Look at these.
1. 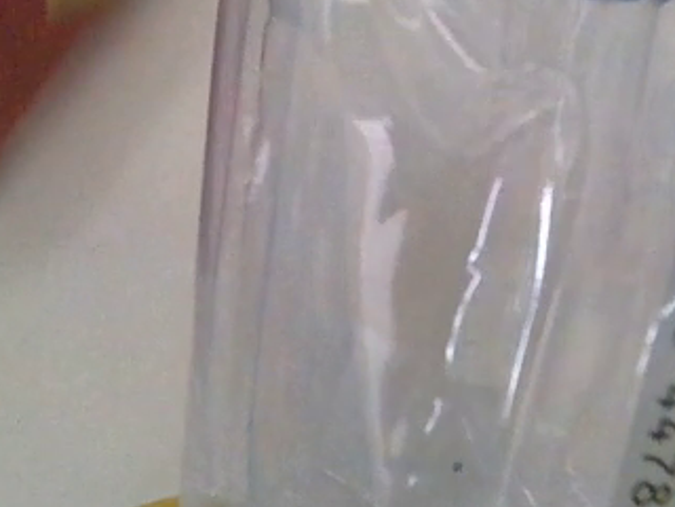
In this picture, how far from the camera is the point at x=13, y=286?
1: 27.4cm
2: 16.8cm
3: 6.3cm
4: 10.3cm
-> 2
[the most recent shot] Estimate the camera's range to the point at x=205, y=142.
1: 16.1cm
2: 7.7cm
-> 1
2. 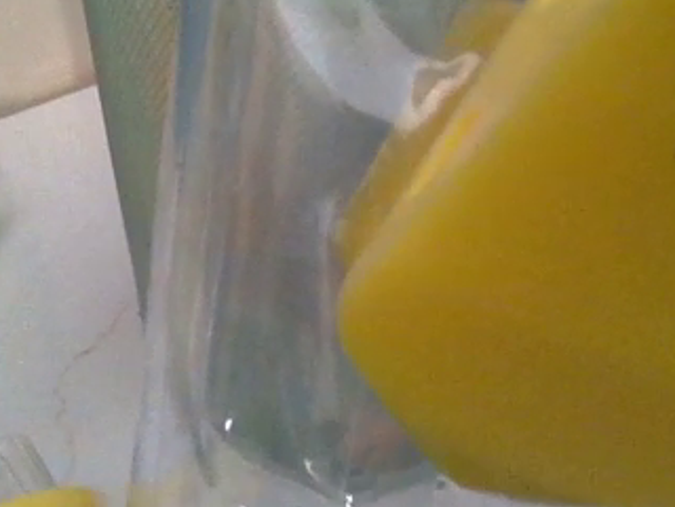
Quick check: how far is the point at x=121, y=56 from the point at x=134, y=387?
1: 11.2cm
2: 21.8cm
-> 2
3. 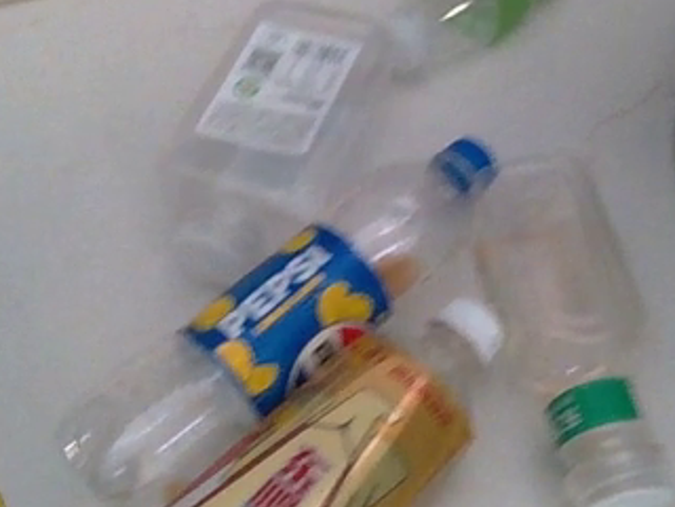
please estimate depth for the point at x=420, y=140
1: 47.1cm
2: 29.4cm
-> 1
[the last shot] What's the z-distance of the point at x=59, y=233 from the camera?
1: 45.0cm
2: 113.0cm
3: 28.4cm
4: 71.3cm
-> 1
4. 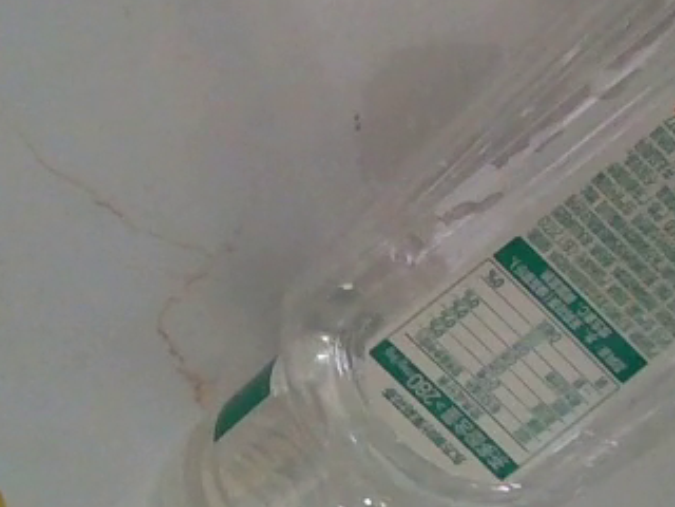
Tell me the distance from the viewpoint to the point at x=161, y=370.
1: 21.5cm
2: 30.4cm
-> 1
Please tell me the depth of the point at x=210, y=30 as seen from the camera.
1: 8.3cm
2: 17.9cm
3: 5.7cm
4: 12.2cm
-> 2
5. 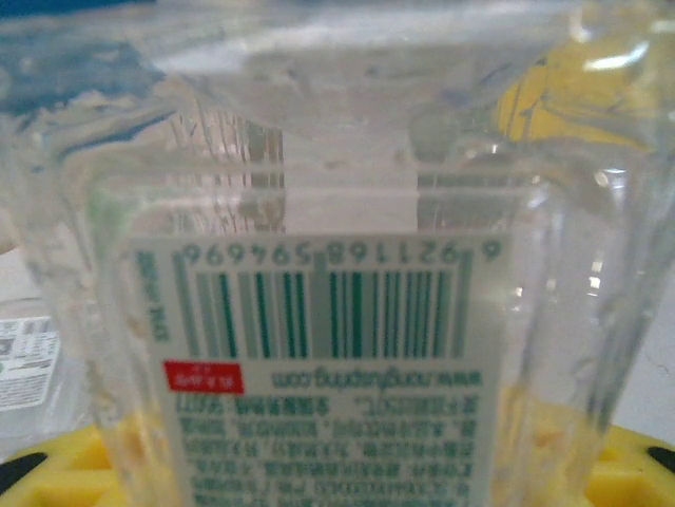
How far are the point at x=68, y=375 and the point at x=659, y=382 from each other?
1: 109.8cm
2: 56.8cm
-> 2
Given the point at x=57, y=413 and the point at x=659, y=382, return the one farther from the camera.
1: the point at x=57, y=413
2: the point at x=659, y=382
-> 2
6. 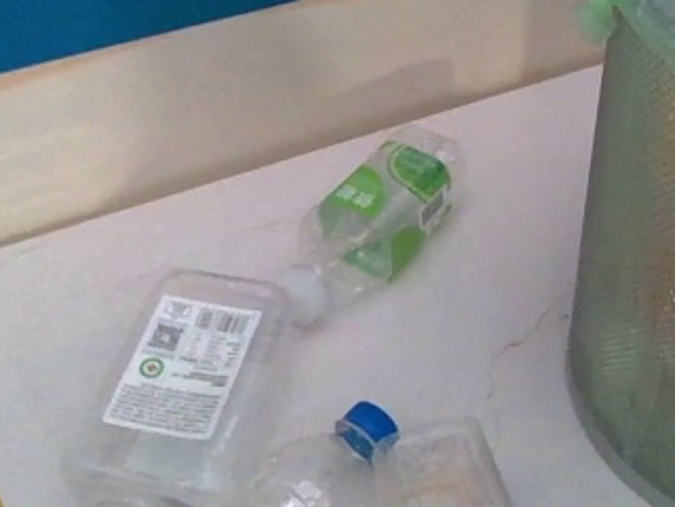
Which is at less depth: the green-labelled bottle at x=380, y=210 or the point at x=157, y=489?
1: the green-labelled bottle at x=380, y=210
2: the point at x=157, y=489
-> 2
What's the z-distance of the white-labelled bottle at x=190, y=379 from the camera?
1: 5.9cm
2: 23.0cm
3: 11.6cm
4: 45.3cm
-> 4
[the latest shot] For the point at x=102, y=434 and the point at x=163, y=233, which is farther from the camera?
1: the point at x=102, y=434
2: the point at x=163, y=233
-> 2
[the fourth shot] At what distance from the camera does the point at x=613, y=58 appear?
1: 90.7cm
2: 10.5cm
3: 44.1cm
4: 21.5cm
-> 2
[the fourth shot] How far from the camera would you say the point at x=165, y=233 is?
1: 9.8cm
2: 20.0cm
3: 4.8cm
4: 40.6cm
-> 2
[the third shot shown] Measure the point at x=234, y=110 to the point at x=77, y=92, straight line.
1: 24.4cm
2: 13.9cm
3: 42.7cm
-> 2
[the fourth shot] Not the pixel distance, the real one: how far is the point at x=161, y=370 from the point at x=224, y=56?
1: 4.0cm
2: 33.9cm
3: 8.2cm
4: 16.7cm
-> 3
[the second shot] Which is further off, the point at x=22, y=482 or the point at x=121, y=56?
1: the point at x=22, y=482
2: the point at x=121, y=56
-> 1
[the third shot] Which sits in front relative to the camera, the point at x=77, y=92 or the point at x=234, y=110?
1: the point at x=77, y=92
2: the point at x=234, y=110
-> 2
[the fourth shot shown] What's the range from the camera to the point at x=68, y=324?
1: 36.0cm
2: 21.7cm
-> 2
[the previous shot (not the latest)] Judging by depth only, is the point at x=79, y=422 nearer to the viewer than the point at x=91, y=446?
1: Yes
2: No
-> 2
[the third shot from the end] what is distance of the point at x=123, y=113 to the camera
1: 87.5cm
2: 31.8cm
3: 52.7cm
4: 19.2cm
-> 4
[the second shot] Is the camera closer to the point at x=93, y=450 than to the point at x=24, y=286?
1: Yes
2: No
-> 1
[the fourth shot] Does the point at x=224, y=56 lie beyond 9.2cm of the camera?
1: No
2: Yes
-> 2
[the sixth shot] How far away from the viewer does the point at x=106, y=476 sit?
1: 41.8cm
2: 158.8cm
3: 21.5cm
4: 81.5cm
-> 1
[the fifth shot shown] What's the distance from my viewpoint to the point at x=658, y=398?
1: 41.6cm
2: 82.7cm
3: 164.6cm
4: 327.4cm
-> 1
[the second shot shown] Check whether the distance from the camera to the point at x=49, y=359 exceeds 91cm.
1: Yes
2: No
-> 2
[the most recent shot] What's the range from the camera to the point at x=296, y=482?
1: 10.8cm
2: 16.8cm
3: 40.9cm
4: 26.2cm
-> 3
